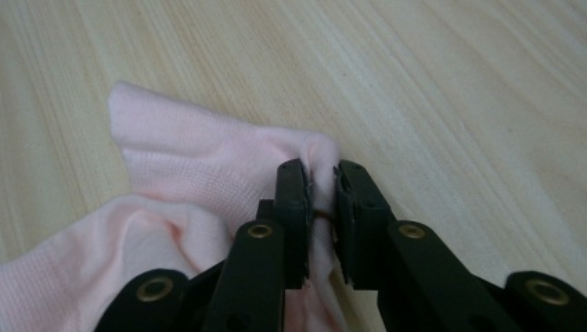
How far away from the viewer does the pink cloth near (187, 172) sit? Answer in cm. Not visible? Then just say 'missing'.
Approx. 10.1 cm
